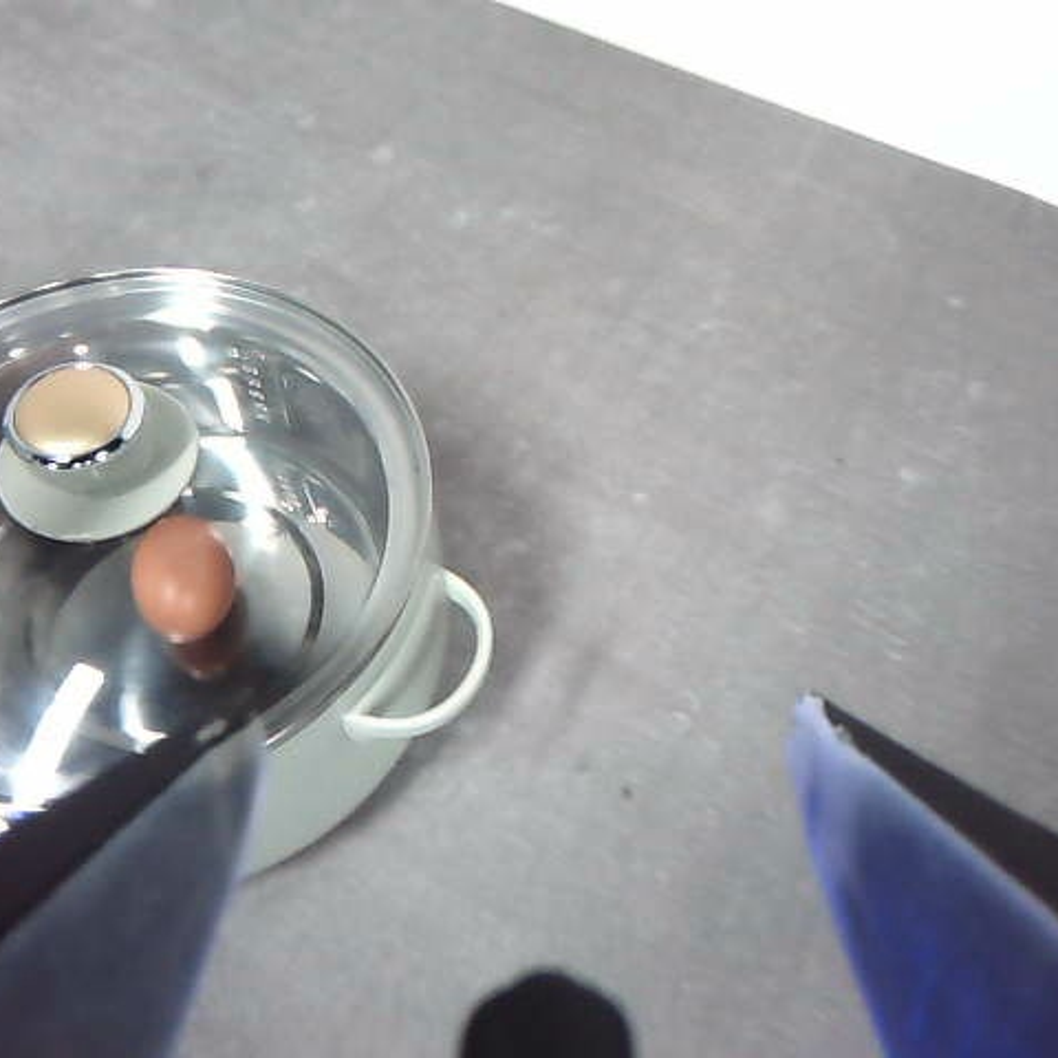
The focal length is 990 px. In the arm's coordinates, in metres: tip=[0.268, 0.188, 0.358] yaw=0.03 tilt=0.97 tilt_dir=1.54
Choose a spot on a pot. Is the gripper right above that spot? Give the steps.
Pot: at (336, 779)
Going straight down, the gripper lands at: (450, 1046)
Gap right in the picture ≈ -0.052 m
Gap up in the picture ≈ 0.084 m
Picture right, in the arm's axes = (cos(yaw), sin(yaw)) = (cos(0.03), sin(0.03)) = (1.000, 0.030)
Picture up, in the arm's axes = (-sin(yaw), cos(yaw)) = (-0.030, 1.000)
Move = gap right * picture right + gap up * picture up = -0.052 * (1.000, 0.030) + 0.084 * (-0.030, 1.000) = (-0.055, 0.082) m
Target = tip + move = (0.268, 0.188) + (-0.055, 0.082) = (0.213, 0.270) m
Length of the move = sqrt((-0.055)^2 + 0.082^2) = 0.099 m
Lined up (within 0.02 m)? 0.099 >= 0.02, so no
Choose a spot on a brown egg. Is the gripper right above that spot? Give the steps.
Brown egg: at (181, 578)
Going straight down, the gripper lands at: (450, 1046)
Gap right in the picture ≈ -0.125 m
Gap up in the picture ≈ 0.165 m
Picture right, in the arm's axes = (cos(yaw), sin(yaw)) = (cos(0.03), sin(0.03)) = (1.000, 0.030)
Picture up, in the arm's axes = (-sin(yaw), cos(yaw)) = (-0.030, 1.000)
Move = gap right * picture right + gap up * picture up = -0.125 * (1.000, 0.030) + 0.165 * (-0.030, 1.000) = (-0.130, 0.161) m
Target = tip + move = (0.268, 0.188) + (-0.130, 0.161) = (0.138, 0.349) m
Length of the move = sqrt((-0.130)^2 + 0.161^2) = 0.207 m
Lined up (within 0.02 m)? 0.207 >= 0.02, so no
